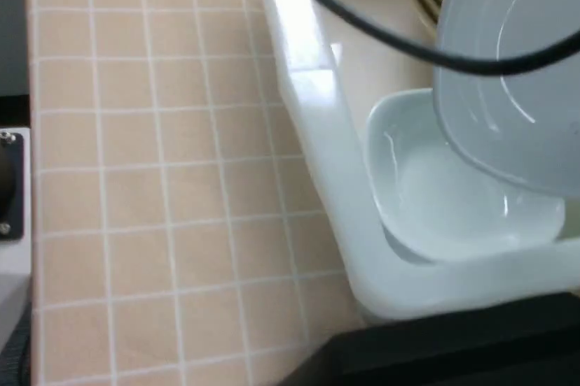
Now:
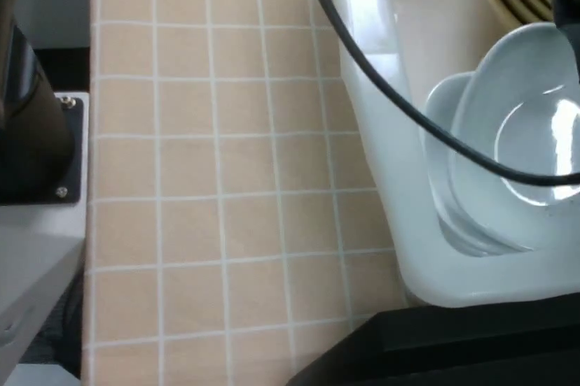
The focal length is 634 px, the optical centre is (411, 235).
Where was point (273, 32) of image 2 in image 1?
[215, 62]
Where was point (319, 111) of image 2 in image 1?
[267, 137]
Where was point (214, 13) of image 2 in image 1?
[156, 45]
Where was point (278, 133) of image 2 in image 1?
[226, 160]
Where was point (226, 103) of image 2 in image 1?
[172, 133]
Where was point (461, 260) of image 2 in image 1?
[412, 271]
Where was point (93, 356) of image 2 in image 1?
out of view
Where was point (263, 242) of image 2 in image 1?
[215, 270]
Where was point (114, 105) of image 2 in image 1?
[56, 139]
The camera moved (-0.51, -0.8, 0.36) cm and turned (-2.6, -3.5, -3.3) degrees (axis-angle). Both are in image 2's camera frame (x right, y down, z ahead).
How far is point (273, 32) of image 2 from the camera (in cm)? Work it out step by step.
In image 1: (215, 62)
Lens distortion: small
Without the rotation = (215, 62) rotated by (2.6, 3.5, 3.3) degrees = (265, 24)
Disparity in x = 265 - 273 = -8 px, too small to triangulate
Depth ~ 49.4 cm
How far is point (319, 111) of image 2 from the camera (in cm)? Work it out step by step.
In image 1: (267, 137)
Lens distortion: small
Without the rotation = (267, 137) rotated by (2.6, 3.5, 3.3) degrees = (313, 102)
Disparity in y = 102 - 111 = -9 px, too small to triangulate
Depth ~ 47.6 cm
